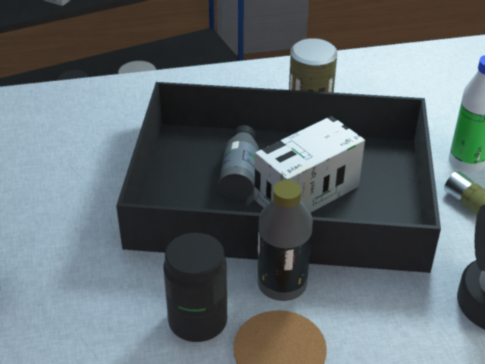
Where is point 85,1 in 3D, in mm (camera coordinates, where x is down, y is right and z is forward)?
(-427, -373, 1895)

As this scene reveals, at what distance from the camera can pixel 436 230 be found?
920 mm

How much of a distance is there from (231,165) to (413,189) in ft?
0.817

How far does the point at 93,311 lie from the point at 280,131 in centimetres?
40.4

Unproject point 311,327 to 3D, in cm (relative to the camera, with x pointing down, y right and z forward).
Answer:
(16.4, 7.7, 90.0)

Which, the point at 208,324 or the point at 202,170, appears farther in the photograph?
the point at 202,170

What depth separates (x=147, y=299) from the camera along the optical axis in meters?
0.936

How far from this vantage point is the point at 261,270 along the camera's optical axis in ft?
3.019

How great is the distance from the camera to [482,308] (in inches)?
34.85

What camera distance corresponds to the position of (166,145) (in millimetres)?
1145

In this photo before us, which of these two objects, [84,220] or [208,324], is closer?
[208,324]

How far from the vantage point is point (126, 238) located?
98.1 cm

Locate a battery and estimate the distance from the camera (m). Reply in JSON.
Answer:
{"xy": [465, 191], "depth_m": 1.037}

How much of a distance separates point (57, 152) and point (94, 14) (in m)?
1.864

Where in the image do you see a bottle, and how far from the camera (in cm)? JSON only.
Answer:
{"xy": [239, 164], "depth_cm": 104.3}

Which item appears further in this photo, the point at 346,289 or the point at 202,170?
the point at 202,170

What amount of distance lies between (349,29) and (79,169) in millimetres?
1892

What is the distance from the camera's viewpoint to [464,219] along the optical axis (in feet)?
3.405

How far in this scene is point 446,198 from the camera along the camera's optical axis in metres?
1.068
